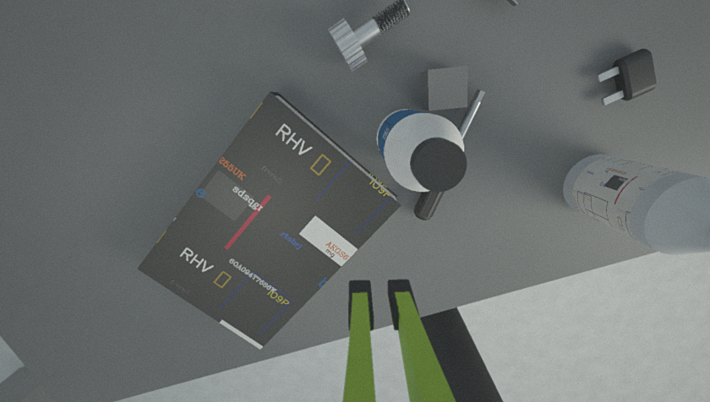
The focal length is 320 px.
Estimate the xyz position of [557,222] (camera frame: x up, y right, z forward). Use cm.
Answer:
(-2.3, 21.4, 33.7)

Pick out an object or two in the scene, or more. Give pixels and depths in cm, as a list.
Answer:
- block (444, 89): 26.4 cm
- screwdriver (433, 198): 30.9 cm
- book (269, 224): 30.3 cm
- bolt (366, 32): 25.6 cm
- plug (630, 76): 27.7 cm
- bottle (422, 156): 17.7 cm

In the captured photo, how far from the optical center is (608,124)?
0.31 m

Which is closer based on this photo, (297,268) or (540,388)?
(297,268)

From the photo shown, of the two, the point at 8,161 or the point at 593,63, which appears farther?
the point at 8,161

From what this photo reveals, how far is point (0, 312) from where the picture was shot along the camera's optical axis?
1.212 ft

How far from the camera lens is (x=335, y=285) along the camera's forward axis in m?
0.36

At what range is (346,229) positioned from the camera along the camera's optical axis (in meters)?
0.30

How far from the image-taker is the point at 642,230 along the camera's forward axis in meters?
0.24

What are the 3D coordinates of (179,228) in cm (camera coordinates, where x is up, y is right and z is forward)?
(-2.7, -17.0, 30.4)

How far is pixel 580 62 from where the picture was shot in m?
0.29

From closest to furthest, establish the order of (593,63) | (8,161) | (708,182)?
(708,182) → (593,63) → (8,161)

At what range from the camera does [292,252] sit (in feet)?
1.02

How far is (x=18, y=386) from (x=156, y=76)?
1905mm

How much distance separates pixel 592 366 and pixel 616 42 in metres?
1.82

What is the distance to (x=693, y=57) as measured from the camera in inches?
11.31

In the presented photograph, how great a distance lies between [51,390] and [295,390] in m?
1.37

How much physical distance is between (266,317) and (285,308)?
0.91 inches
